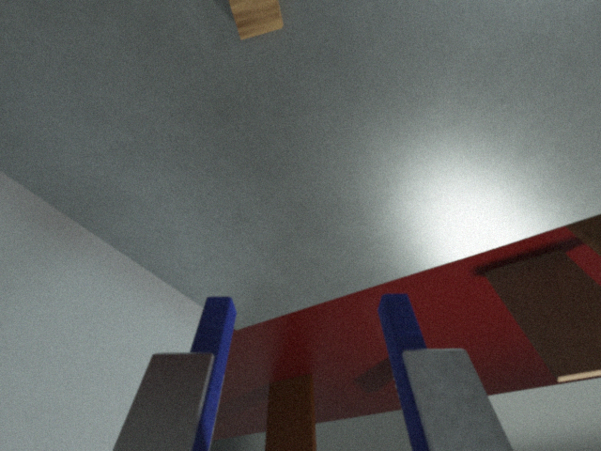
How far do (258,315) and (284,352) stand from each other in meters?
1.981

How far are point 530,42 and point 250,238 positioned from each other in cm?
47.3

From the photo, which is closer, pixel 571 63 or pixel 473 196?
pixel 571 63

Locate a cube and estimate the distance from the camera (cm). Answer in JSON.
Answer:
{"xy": [255, 16], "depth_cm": 25.0}

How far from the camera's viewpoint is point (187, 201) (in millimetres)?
441

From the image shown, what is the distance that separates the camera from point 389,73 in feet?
1.053

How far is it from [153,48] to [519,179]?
55.2 centimetres

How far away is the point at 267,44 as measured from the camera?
300 millimetres

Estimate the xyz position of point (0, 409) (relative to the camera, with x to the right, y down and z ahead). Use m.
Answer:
(-0.398, 0.243, 0.347)

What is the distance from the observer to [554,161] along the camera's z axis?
0.402m

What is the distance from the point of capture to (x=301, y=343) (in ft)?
7.552

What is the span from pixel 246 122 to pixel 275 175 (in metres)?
0.089

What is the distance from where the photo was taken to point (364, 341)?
2.296 metres

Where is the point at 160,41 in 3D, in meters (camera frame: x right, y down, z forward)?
(-0.159, -0.208, 0.297)

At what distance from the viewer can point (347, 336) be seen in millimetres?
2235

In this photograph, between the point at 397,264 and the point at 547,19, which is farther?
the point at 397,264

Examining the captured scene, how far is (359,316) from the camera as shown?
201.9cm

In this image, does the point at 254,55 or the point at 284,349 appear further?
the point at 284,349
